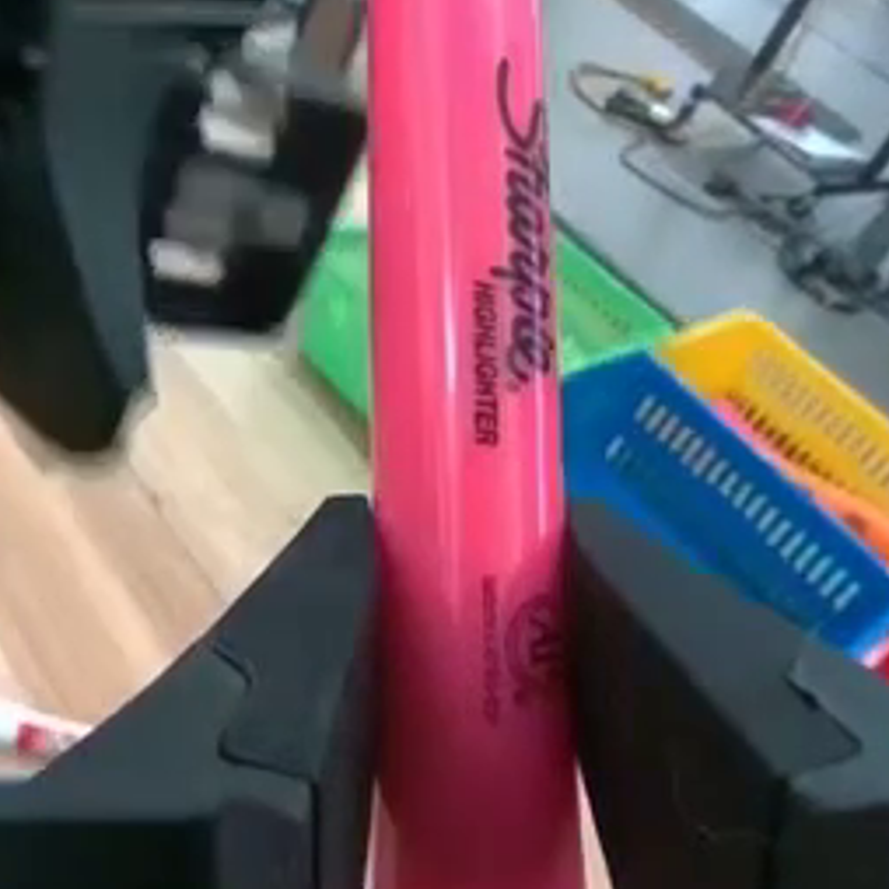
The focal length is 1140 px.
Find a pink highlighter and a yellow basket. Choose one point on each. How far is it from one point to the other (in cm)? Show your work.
Pink highlighter: at (481, 876), depth ≈ 8.9 cm
Yellow basket: at (747, 369), depth ≈ 58.6 cm
Gap in the image plane ≈ 19.3 cm
Depth gap = 58.6 − 8.9 = 49.7 cm
Total distance = √(gap in the image plane² + depth gap²) = √(19.3² + 49.7²) = 53.3 cm
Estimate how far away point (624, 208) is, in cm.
294.1
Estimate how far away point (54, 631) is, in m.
0.353
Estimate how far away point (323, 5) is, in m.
0.658
